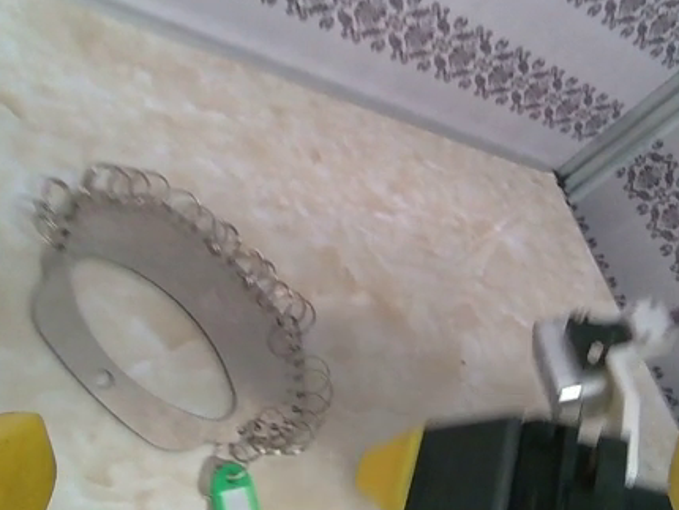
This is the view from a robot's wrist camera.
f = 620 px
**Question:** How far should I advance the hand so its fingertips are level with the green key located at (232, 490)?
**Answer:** 5.7 in.

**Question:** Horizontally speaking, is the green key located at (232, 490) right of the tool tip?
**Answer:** Nope.

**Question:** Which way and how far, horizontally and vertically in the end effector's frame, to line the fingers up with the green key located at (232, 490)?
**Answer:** Left by 2.5 in / down by 7.0 in.

